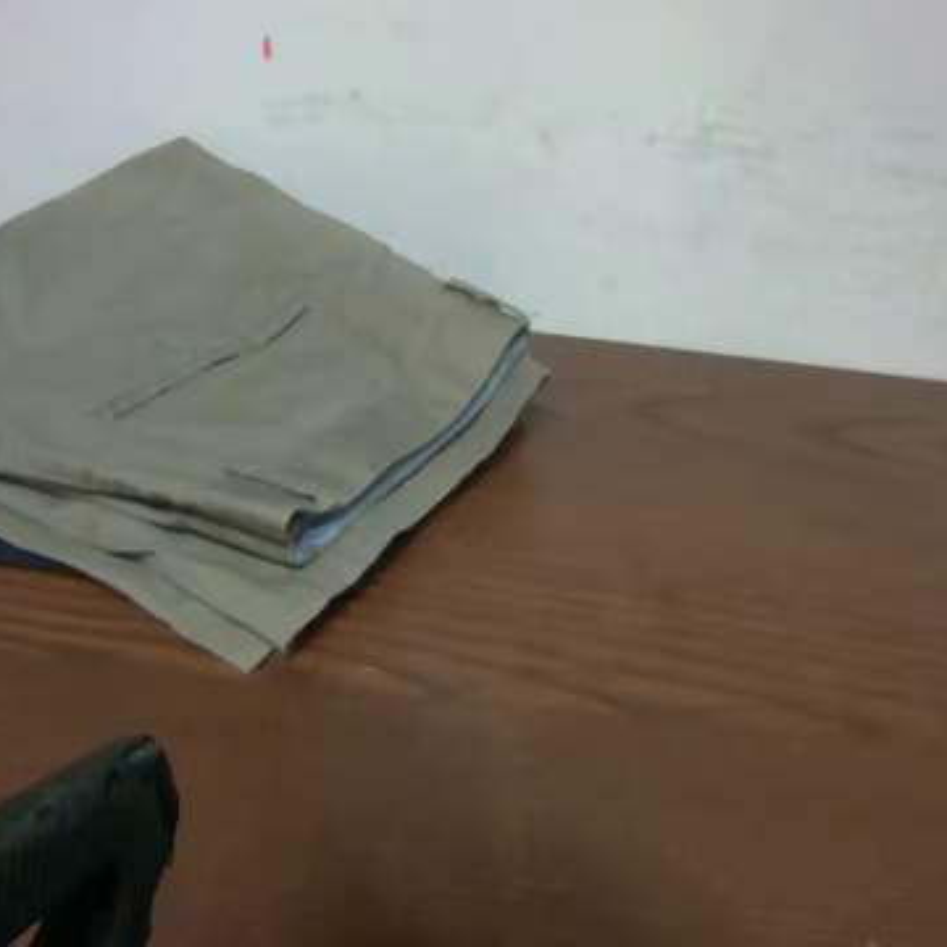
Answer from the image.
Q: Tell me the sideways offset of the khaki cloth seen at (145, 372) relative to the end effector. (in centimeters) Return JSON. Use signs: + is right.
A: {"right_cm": -20.1}
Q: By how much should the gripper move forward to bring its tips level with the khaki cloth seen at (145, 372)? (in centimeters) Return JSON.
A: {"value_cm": 30.1}
